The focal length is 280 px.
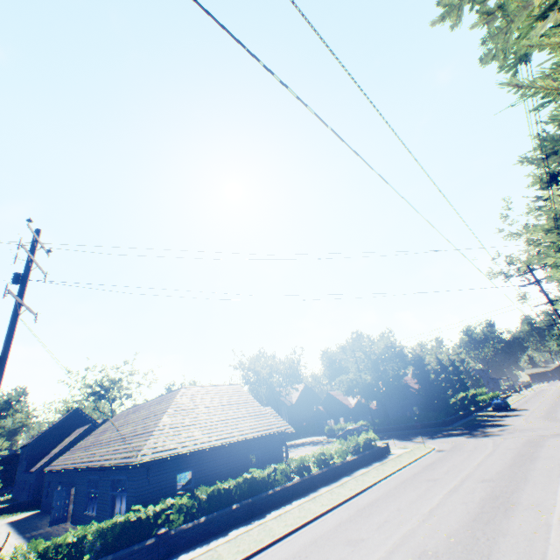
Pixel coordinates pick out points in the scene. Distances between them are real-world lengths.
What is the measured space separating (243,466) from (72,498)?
14724mm

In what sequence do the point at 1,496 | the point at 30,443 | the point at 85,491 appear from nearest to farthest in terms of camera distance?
the point at 85,491 < the point at 30,443 < the point at 1,496

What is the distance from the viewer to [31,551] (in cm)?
956

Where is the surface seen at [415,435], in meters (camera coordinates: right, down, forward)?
(16.02, 18.41, 33.19)

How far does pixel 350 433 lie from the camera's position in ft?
129

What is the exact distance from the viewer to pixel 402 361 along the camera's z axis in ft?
151

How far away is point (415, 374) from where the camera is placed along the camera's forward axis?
41250 mm

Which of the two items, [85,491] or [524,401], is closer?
[85,491]

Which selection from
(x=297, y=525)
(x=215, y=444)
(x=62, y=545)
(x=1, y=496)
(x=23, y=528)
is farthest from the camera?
(x=1, y=496)

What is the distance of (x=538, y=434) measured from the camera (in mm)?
21719

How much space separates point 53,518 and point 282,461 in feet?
58.6

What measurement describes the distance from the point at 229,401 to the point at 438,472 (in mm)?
14989

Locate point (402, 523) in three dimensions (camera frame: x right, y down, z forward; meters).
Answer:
(4.67, 9.32, 10.70)

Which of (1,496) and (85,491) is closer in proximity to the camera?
(85,491)

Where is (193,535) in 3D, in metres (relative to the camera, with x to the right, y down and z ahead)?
(-3.76, 11.16, 12.21)

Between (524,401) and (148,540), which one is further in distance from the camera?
(524,401)

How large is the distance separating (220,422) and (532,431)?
2543 cm

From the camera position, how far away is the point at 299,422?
6481cm

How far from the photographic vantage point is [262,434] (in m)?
19.9

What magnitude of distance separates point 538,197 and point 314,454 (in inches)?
765

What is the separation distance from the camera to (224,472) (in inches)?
677

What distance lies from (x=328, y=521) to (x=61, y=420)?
49.9 m

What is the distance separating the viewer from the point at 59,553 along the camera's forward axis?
387 inches
